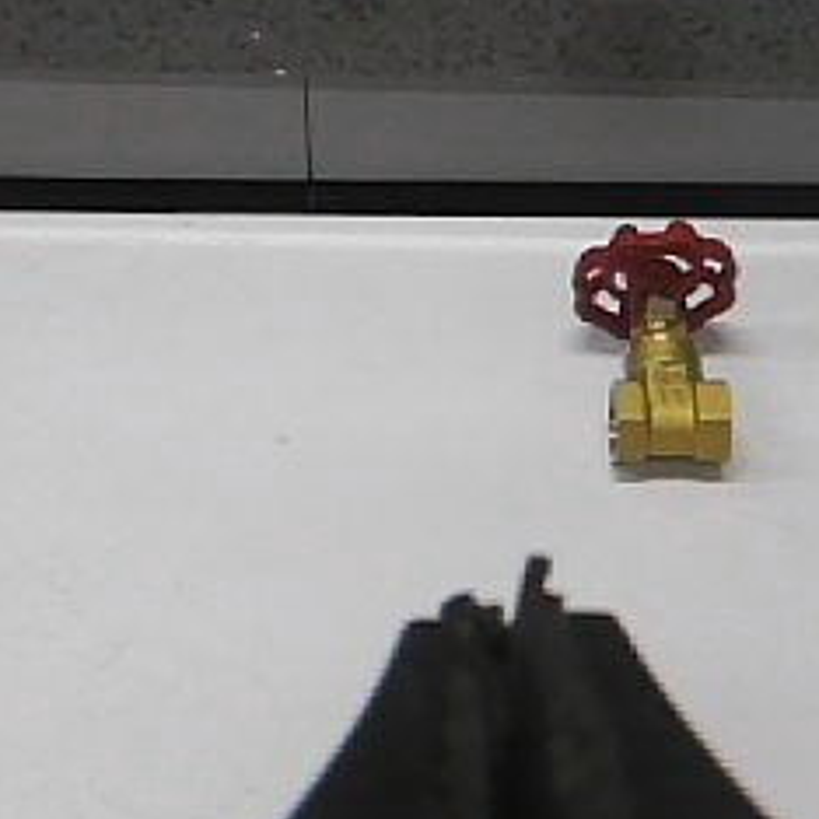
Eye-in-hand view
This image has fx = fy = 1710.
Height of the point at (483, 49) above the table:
68 mm
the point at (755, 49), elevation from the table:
70 mm
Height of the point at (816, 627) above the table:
0 mm
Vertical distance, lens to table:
347 mm
